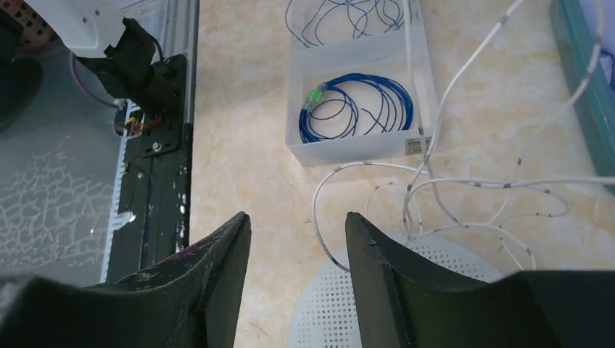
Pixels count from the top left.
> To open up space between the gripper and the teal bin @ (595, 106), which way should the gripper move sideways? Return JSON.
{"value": "left"}
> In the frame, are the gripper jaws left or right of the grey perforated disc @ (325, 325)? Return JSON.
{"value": "left"}
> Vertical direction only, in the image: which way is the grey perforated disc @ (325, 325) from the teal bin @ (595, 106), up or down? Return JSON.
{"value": "down"}
